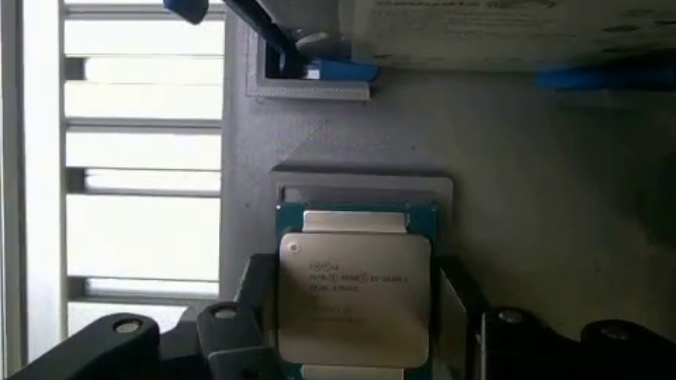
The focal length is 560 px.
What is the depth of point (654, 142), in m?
0.18
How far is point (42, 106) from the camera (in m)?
0.20
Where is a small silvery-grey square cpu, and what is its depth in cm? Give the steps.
Location: (354, 292)
Opposite edges: (353, 366), (356, 233)
Apparent span = sqrt((356 - 353)^2 + (366 - 233)^2) = 133 px
True span: about 3.3 cm
Distance = focal length * true span / apparent span = 560 * 3.3 / 133 = 13.9 cm
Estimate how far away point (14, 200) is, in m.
0.20
